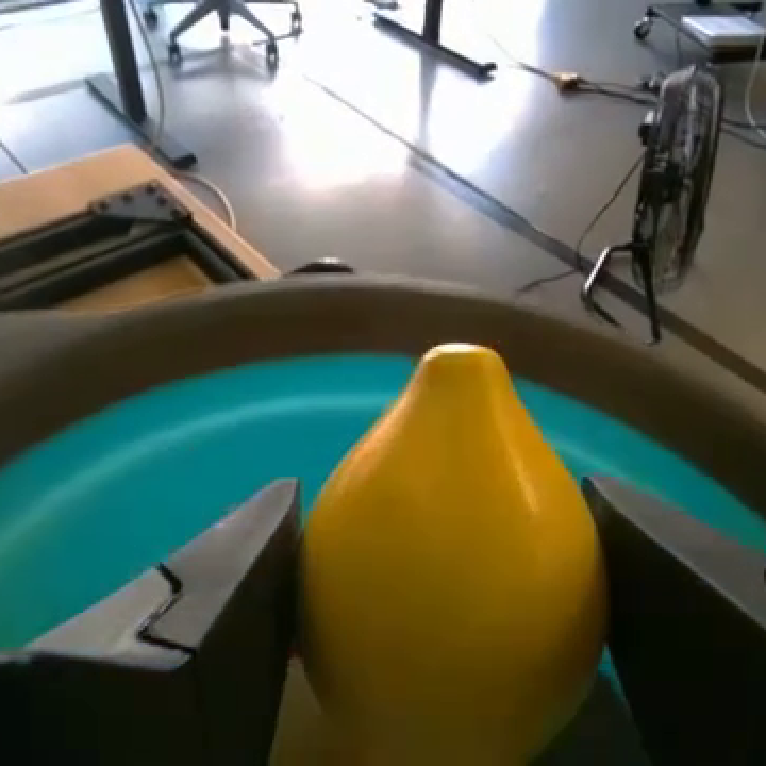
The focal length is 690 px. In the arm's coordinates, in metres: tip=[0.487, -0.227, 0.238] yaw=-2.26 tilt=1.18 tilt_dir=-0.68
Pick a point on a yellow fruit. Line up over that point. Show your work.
Yellow fruit: pixel (456, 530)
Going straight down, the gripper lands at: (452, 499)
Error right in the image ≈ -0.003 m
Error up in the image ≈ -0.019 m
Image right, in the arm's axes = (cos(yaw), sin(yaw)) = (cos(-2.26), sin(-2.26)) = (-0.636, -0.772)
Image up, in the arm's axes = (-sin(yaw), cos(yaw)) = (0.772, -0.636)
Move = error right * image right + error up * image up = -0.003 * (-0.636, -0.772) + (-0.019) * (0.772, -0.636) = (-0.013, 0.014) m
Goal = tip + move = (0.487, -0.227) + (-0.013, 0.014) = (0.474, -0.213) m
Length of the move = sqrt((-0.013)^2 + 0.014^2) = 0.019 m
Lined up already (within 0.02 m)? 0.019 < 0.02, so yes
